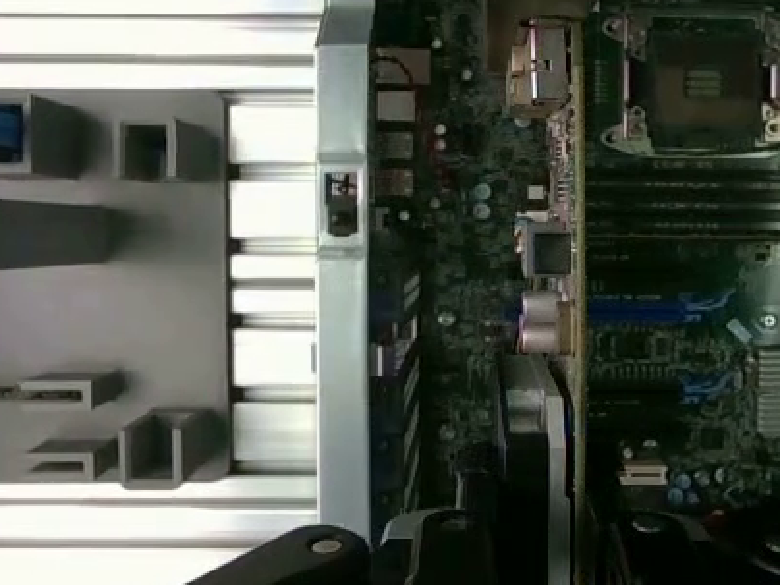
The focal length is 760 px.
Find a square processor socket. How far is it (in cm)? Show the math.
Position in the image: (699, 85)
Edge pixels: (636, 88), (762, 92)
Span in the image = √((762 − 636)² + (92 − 88)²) = 126 px
Real span ≈ 6.4 cm
Distance from the camera = focal length × real span / span in the image = 760 × 6.4 / 126 = 38.6 cm
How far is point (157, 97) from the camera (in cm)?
40.0
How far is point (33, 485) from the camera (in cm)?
40.8
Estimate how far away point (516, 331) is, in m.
0.388
